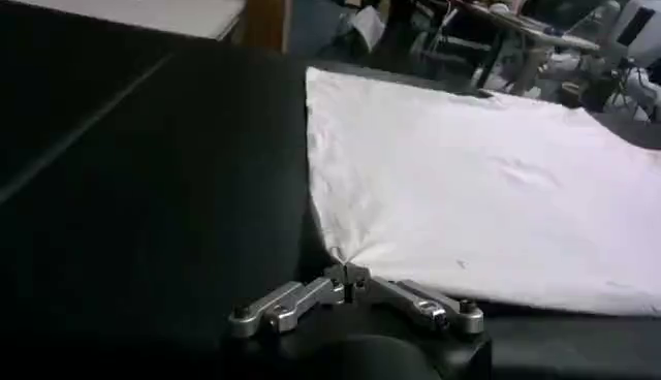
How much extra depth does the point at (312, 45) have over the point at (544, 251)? Approx. 3257 millimetres
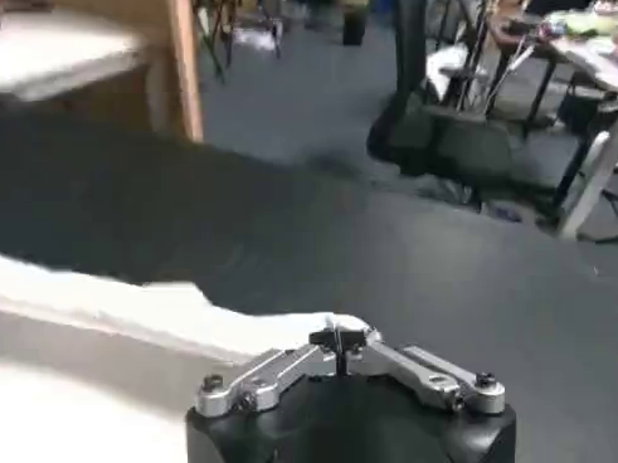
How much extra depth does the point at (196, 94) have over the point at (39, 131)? Approx. 679 millimetres
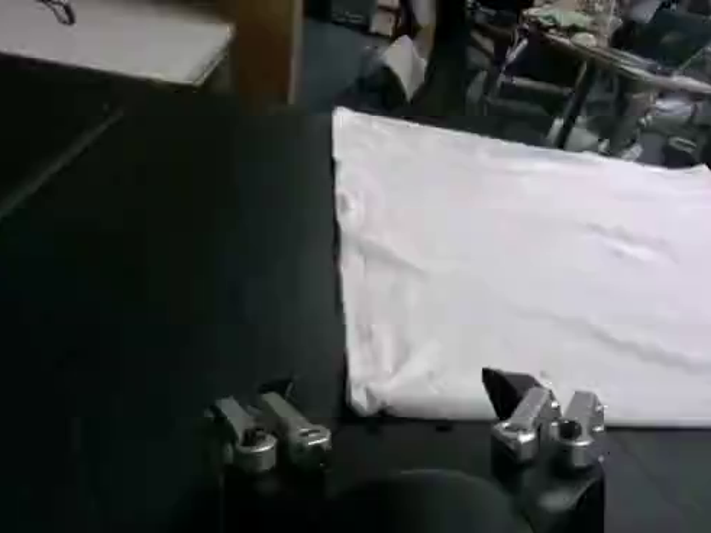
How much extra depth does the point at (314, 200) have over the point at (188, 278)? Approx. 102 millimetres
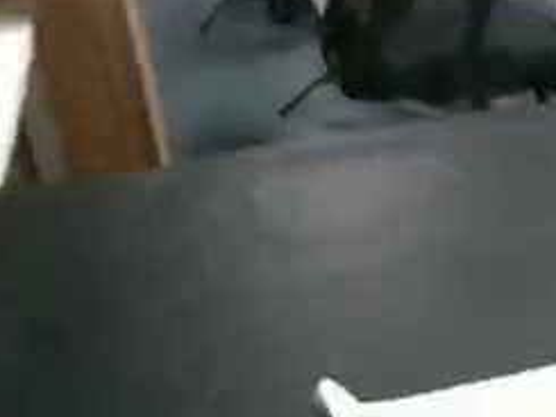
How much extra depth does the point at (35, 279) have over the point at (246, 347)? Approx. 76 millimetres
